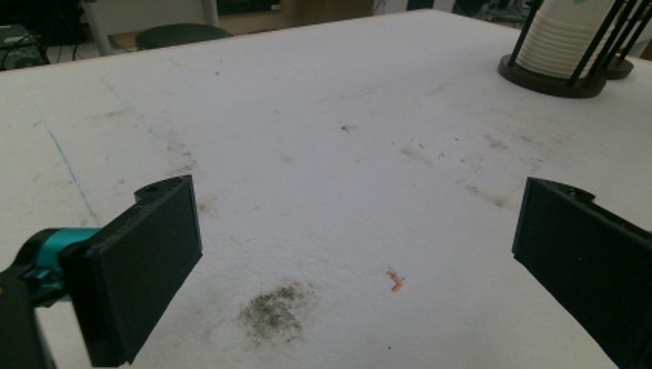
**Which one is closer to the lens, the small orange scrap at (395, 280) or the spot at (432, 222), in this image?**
small orange scrap at (395, 280)

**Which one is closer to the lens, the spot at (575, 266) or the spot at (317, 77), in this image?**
spot at (575, 266)

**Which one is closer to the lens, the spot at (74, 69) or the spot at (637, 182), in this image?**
spot at (637, 182)

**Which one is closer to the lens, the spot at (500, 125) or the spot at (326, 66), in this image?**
spot at (500, 125)

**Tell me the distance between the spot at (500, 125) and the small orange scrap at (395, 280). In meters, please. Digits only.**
0.198

